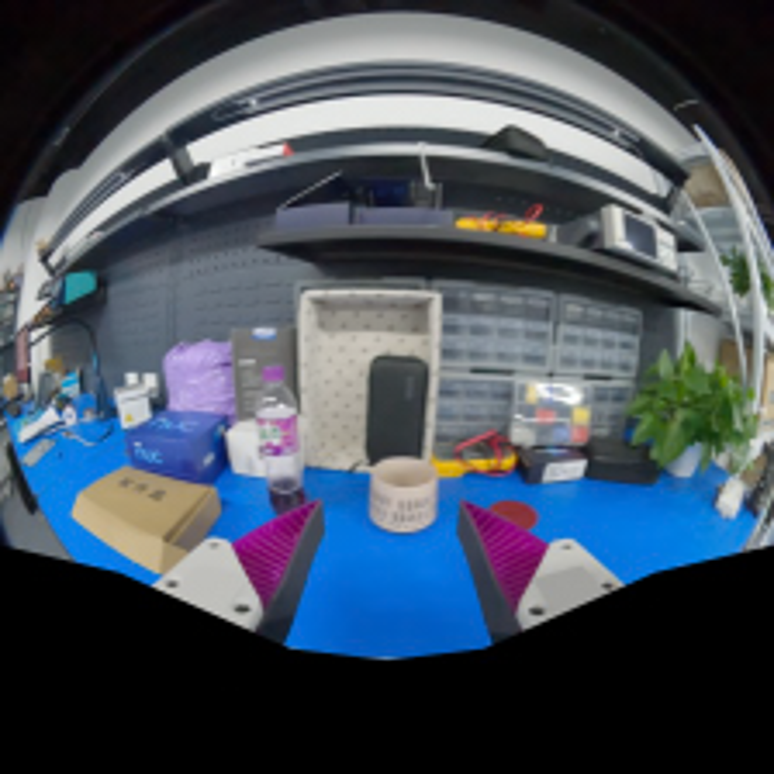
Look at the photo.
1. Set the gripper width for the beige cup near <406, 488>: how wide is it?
9.3 cm.
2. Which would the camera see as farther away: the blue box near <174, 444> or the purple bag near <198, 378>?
The purple bag.
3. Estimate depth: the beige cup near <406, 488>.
38.8 cm.
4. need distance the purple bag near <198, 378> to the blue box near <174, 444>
21.2 cm.
